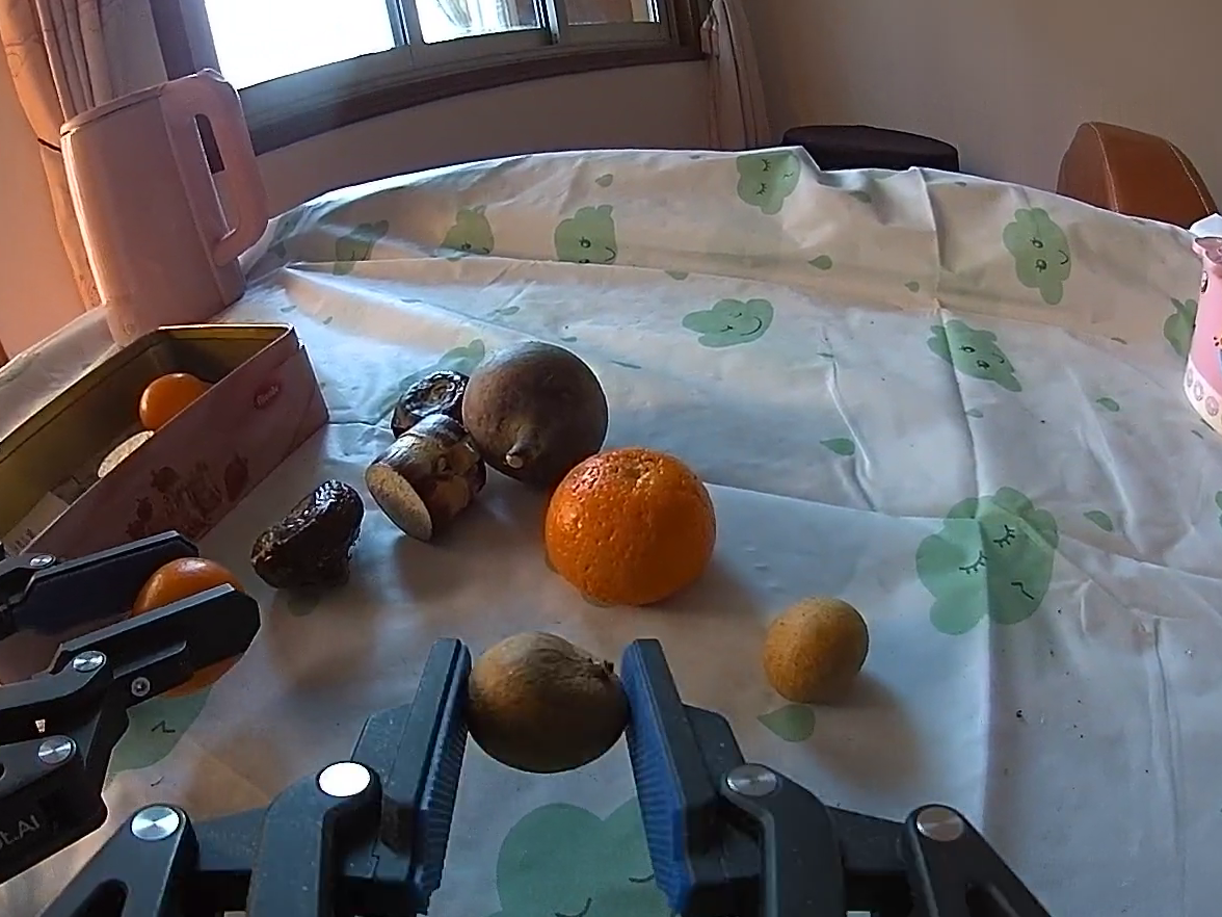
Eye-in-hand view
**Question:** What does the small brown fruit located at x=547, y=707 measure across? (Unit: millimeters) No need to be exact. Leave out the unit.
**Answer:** 28

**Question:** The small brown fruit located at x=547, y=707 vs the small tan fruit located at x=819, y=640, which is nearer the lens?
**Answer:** small brown fruit

